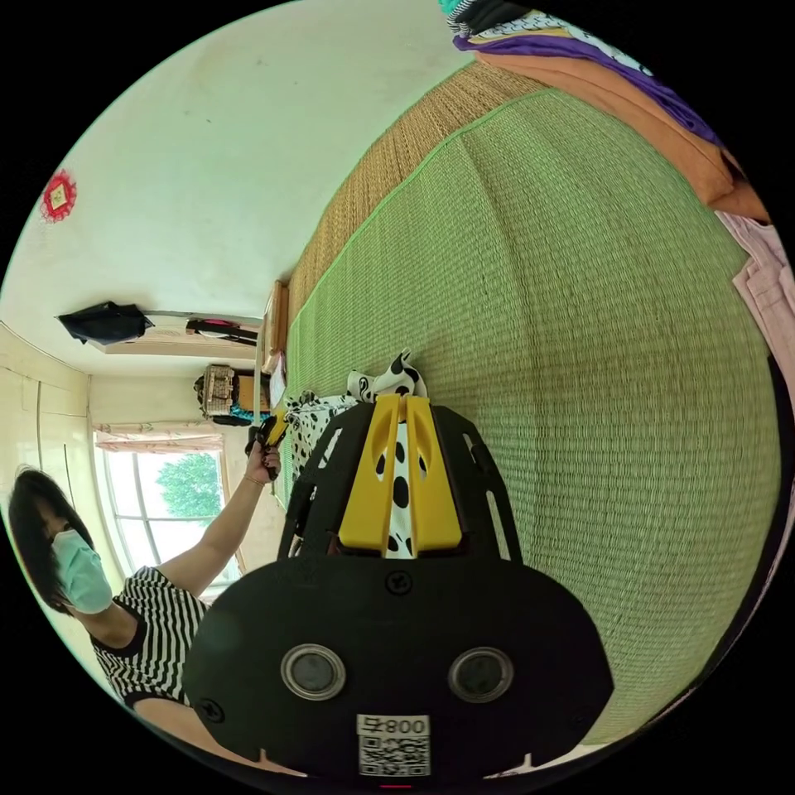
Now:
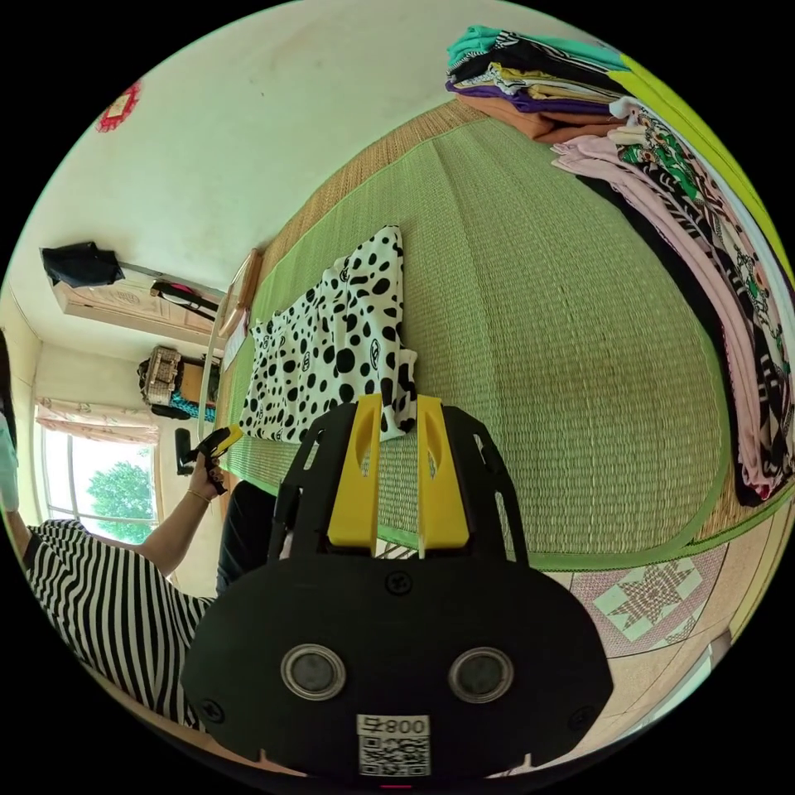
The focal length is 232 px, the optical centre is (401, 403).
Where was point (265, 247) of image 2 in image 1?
[288, 277]
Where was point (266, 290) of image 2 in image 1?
[294, 337]
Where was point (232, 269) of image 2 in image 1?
[261, 300]
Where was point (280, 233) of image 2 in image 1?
[299, 263]
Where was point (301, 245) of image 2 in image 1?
[317, 297]
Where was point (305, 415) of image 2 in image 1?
hidden
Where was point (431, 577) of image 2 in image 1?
on the gripper
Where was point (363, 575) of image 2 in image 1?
on the gripper
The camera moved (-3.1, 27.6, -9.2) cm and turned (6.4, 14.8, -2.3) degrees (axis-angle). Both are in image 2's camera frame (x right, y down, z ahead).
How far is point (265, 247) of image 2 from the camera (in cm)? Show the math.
Same point in image 1: (288, 277)
Lens distortion: too large to triangulate
Depth ≈ 90.7 cm
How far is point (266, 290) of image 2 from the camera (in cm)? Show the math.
Same point in image 1: (294, 337)
Lens distortion: too large to triangulate
Depth ≈ 76.0 cm
